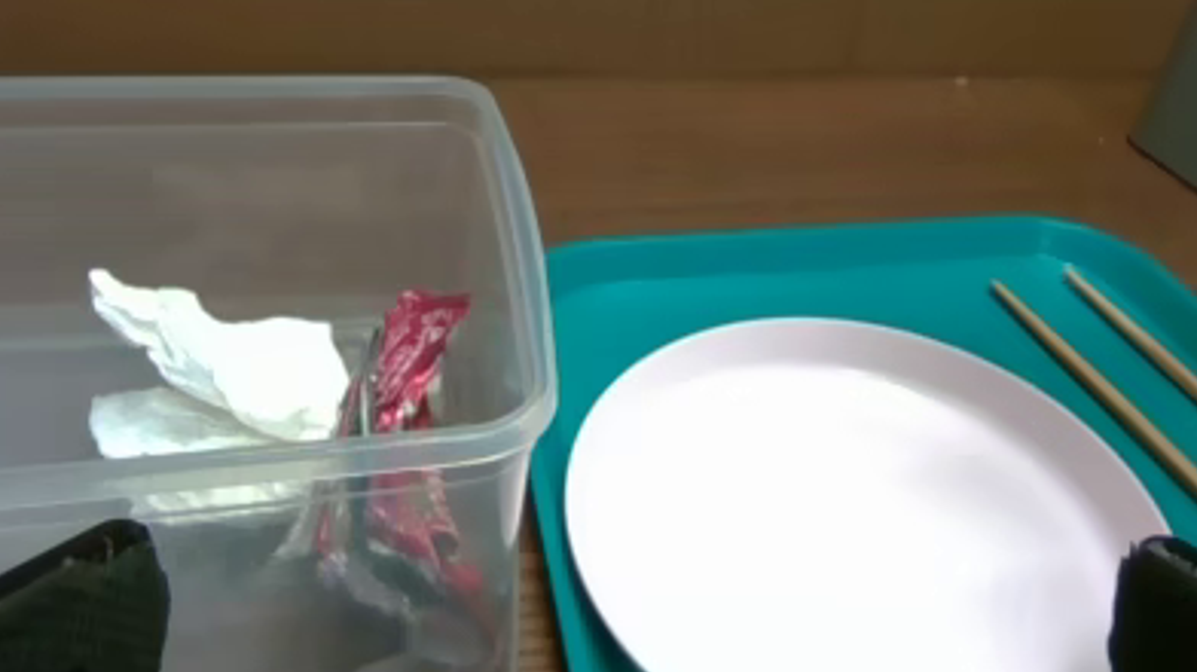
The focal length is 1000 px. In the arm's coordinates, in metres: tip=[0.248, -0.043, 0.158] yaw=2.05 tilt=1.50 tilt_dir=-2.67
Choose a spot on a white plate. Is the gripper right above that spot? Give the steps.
White plate: at (856, 514)
Where the gripper would land: below the picture
Error right in the picture ≈ 0.085 m
Error up in the picture ≈ 0.162 m
Picture right, in the arm's axes = (cos(yaw), sin(yaw)) = (cos(2.05), sin(2.05)) = (-0.461, 0.887)
Picture up, in the arm's axes = (-sin(yaw), cos(yaw)) = (-0.887, -0.461)
Move = error right × picture right + error up × picture up = 0.085 × (-0.461, 0.887) + 0.162 × (-0.887, -0.461) = (-0.183, 0.001) m
Target = tip + move = (0.248, -0.043) + (-0.183, 0.001) = (0.065, -0.042) m
Distance to move = √((-0.183)² + 0.001²) = 0.183 m
Lined up (within 0.02 m)? 0.183 ≥ 0.02, so no
